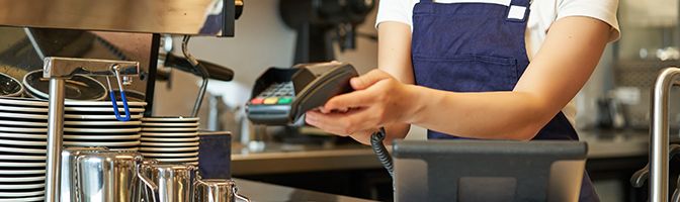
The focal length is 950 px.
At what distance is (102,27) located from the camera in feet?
4.68

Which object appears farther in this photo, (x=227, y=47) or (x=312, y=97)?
(x=227, y=47)

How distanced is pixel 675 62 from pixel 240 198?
160 inches

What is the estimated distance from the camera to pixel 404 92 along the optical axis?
3.65ft

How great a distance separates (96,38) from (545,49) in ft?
2.42

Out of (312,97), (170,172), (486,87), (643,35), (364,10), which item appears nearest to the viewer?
(312,97)

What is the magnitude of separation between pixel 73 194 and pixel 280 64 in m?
2.70

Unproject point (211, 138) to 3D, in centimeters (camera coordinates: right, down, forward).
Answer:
(-22, 6, 161)

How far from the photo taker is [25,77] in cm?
149

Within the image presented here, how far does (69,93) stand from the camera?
4.83ft

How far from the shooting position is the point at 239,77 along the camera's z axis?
376 cm

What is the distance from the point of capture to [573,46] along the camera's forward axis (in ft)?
4.62

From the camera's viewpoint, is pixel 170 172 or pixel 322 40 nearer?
pixel 170 172

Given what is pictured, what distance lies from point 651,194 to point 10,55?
3.26ft

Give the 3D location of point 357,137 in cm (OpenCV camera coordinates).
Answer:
(3, 6, 150)

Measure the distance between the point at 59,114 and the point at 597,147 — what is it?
9.85 ft

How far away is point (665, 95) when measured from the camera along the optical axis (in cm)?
125

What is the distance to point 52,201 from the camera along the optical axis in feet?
3.99

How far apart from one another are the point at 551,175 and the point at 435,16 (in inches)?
32.2

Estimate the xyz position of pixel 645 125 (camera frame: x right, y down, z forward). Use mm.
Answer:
(1557, 126, 4848)

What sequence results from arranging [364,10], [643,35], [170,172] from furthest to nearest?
[643,35]
[364,10]
[170,172]

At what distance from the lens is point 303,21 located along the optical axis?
12.4 feet

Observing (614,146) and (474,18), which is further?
(614,146)
